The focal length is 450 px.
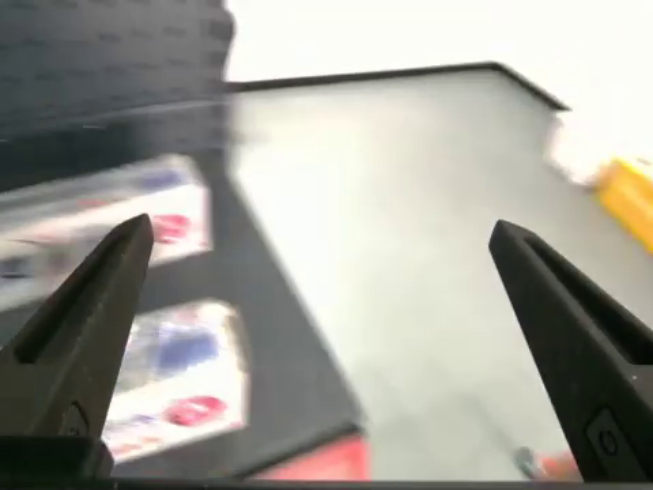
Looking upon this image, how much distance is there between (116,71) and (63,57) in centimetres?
3.5

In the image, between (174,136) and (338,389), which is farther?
(174,136)

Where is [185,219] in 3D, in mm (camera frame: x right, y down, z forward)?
(-94, -17, 289)

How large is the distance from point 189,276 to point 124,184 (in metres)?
0.074

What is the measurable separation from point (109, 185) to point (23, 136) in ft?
0.375

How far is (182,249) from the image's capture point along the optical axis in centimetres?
30.6

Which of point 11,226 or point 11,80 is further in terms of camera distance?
point 11,80

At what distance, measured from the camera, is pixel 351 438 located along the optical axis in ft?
0.891

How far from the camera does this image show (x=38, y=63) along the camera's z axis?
0.286 meters

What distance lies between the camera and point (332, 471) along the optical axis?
0.280 meters

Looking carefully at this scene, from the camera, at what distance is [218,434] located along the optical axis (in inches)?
9.72

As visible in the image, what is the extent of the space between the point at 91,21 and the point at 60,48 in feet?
0.094

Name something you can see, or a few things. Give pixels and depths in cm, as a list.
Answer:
- white-and-pink boxes (37,252): 24.6 cm

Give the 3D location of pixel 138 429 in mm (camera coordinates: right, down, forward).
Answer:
(-90, 88, 205)

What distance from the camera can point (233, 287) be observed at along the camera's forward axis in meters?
0.300

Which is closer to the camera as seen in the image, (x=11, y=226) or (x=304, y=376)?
(x=11, y=226)

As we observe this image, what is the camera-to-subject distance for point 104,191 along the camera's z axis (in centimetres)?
26.1

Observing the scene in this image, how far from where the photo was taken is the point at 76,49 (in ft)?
0.953
